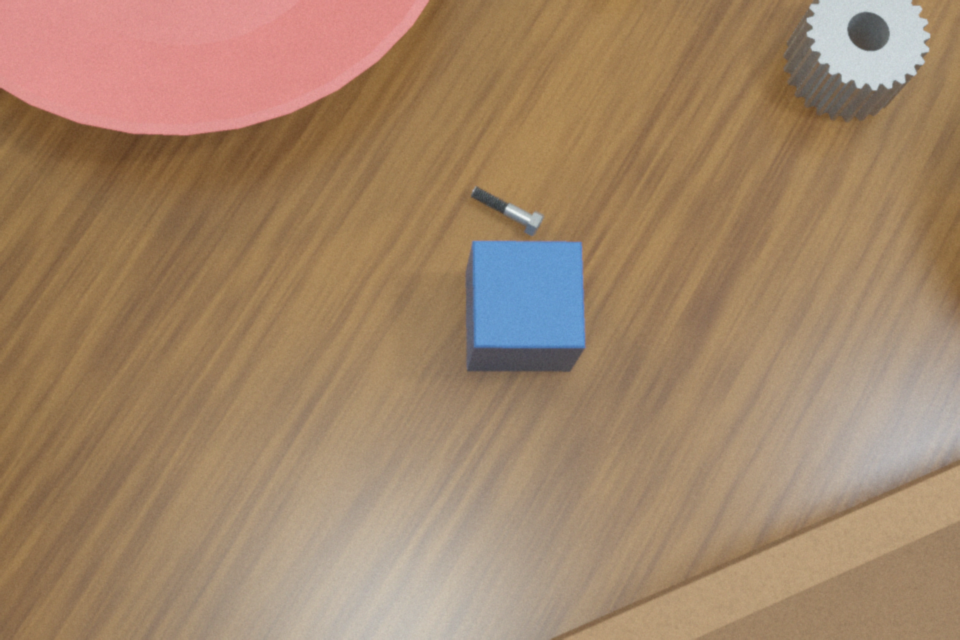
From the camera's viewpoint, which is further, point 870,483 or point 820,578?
point 870,483

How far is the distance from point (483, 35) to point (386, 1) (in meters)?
0.033

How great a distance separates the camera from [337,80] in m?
0.375

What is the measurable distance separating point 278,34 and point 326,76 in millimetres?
28

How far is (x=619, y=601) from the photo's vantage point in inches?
14.52

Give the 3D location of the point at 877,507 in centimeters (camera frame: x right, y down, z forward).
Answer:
(8.6, 4.0, 30.4)

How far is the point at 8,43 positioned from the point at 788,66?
0.715ft

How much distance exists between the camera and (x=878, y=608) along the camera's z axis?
0.371m

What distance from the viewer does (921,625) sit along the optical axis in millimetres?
370

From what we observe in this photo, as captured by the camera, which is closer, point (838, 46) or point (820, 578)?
point (820, 578)

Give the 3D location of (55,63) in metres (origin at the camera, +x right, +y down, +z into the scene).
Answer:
(-0.114, -0.069, 0.379)

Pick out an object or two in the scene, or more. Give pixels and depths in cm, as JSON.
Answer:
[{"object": "gear", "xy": [851, 69], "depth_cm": 38.8}]

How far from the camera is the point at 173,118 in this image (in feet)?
1.216

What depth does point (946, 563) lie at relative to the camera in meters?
0.375

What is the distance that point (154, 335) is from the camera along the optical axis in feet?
1.239

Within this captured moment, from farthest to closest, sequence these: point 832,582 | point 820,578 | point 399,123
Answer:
1. point 399,123
2. point 832,582
3. point 820,578

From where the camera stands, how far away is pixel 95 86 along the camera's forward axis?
1.236 feet

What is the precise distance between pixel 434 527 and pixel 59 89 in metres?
0.152
